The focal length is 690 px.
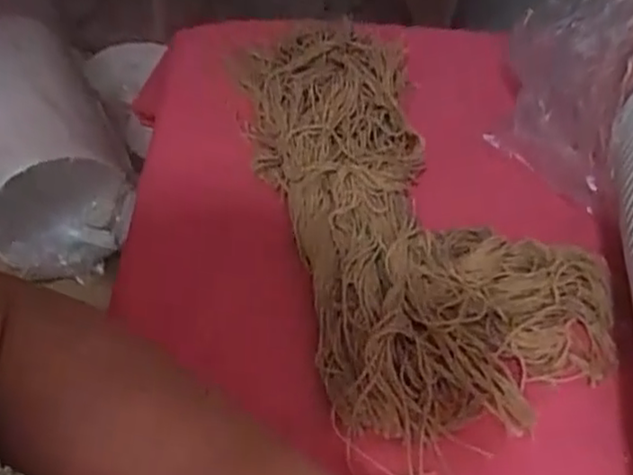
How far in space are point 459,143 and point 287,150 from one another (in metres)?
0.39

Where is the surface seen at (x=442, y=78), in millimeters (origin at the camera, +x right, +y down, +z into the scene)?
(132, -166, 727)

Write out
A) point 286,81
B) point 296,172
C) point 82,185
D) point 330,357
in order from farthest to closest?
point 82,185, point 286,81, point 296,172, point 330,357

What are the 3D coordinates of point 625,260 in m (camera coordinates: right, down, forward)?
(0.198, 0.015, 0.450)

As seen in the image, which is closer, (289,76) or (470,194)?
(289,76)

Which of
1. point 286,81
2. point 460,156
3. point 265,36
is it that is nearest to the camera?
point 286,81

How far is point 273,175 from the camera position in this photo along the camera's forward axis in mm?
497

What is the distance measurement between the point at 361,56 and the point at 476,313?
26.7cm

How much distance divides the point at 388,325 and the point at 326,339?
1.59 inches

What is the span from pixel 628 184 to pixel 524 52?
0.24 metres

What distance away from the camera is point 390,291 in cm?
40.3

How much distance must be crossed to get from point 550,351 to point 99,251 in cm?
48.0

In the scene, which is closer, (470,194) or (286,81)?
(286,81)

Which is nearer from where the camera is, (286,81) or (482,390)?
(482,390)

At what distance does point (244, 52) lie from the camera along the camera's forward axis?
59.6cm

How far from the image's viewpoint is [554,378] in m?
0.41

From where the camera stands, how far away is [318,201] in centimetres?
46.4

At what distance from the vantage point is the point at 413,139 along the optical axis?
538mm

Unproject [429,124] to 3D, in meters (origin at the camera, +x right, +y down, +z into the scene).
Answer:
(0.129, -0.130, 0.795)

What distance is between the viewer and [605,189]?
0.48 meters

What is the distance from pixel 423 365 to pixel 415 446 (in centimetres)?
4.4

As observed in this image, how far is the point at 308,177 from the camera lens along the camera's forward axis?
1.531 feet

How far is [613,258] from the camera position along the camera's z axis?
18.07 inches
